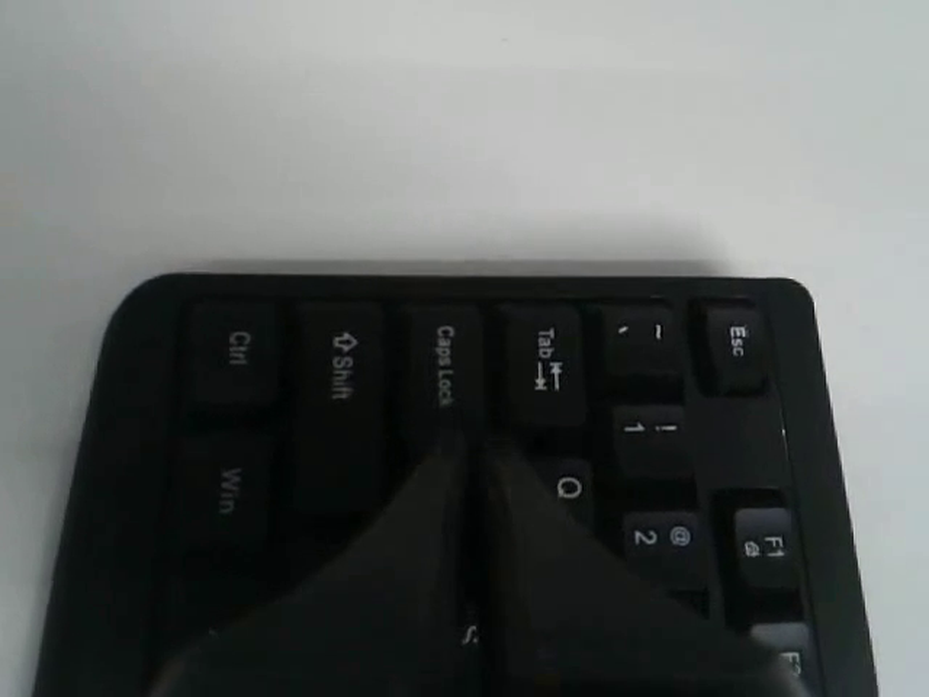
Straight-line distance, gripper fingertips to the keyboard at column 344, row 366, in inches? Around 1.4 inches.
